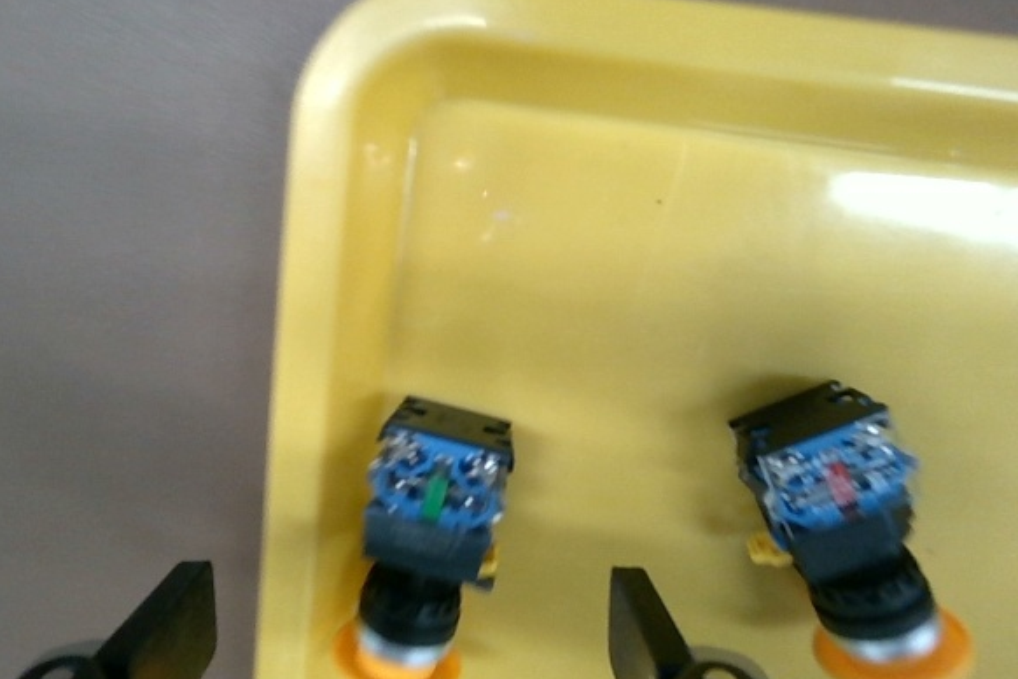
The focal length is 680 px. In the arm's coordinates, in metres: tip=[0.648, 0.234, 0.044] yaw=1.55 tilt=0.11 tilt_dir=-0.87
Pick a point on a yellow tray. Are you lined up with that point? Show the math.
Yellow tray: at (595, 217)
Going straight down, the gripper lands at: (426, 549)
Gap right in the picture ≈ 0.046 m
Gap up in the picture ≈ 0.086 m
Picture right, in the arm's axes = (cos(yaw), sin(yaw)) = (cos(1.55), sin(1.55)) = (0.021, 1.000)
Picture up, in the arm's axes = (-sin(yaw), cos(yaw)) = (-1.000, 0.021)
Move = gap right × picture right + gap up × picture up = 0.046 × (0.021, 1.000) + 0.086 × (-1.000, 0.021) = (-0.085, 0.048) m
New position = tip + move = (0.648, 0.234) + (-0.085, 0.048) = (0.563, 0.282) m
Distance to move = √((-0.085)² + 0.048²) = 0.098 m
Lined up (within 0.02 m)? 0.098 ≥ 0.02, so no
